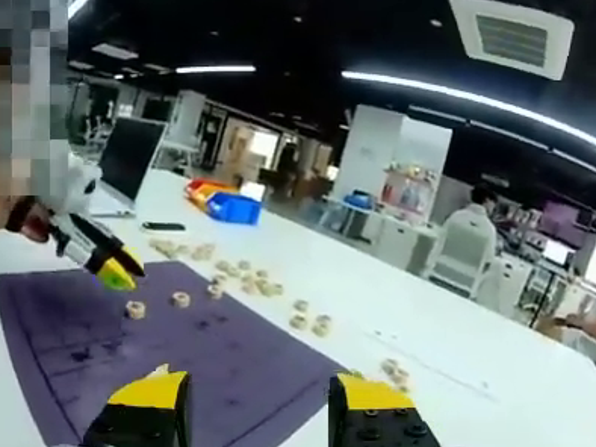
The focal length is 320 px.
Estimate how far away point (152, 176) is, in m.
1.529
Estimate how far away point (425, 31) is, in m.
2.204
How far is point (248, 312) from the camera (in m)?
0.496
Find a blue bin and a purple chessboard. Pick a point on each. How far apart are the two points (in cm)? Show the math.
Blue bin: pixel (224, 206), depth ≈ 103.4 cm
Purple chessboard: pixel (260, 384), depth ≈ 33.6 cm
Difference in the image plane ≈ 27.4 cm
Depth difference = 103.4 − 33.6 = 69.8 cm
Distance = √(difference in the image plane² + depth difference²) = √(27.4² + 69.8²) = 75.0 cm
